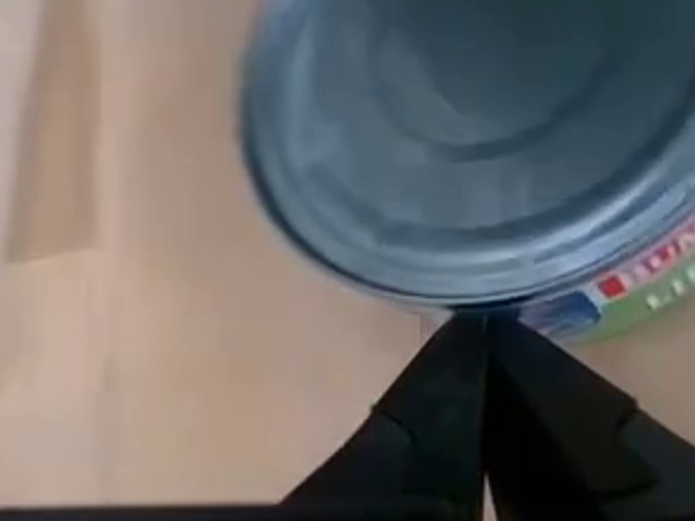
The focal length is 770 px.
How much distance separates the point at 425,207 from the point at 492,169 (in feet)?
0.04

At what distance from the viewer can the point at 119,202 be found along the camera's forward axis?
193 mm

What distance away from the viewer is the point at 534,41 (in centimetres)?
11.8

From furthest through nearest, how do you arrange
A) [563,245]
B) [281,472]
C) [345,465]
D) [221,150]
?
1. [221,150]
2. [281,472]
3. [563,245]
4. [345,465]

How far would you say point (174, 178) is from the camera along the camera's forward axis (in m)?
0.19

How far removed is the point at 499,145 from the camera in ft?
0.39

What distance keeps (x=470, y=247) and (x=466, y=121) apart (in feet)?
0.07

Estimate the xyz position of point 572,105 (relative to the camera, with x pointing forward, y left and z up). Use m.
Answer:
(0.115, -0.035, 0.024)

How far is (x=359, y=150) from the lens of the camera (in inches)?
4.88

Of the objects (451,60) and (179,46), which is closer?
(451,60)

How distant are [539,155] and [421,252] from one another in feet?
0.08

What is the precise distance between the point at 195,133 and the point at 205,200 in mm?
17

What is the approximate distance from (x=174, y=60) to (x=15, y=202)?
59 millimetres

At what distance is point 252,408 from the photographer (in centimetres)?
16.6

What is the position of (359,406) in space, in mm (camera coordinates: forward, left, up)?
(154, -3, -29)

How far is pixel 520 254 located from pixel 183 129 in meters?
0.10

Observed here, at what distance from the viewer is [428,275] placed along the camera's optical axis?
0.12 metres

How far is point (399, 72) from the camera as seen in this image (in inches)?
4.89

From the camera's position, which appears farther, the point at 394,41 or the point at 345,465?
the point at 394,41

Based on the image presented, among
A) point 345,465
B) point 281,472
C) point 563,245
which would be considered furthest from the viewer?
point 281,472

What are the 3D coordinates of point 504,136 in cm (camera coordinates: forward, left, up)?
(11.8, -2.5, 1.9)

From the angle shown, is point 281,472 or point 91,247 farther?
point 91,247

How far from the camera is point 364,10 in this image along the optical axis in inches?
4.98
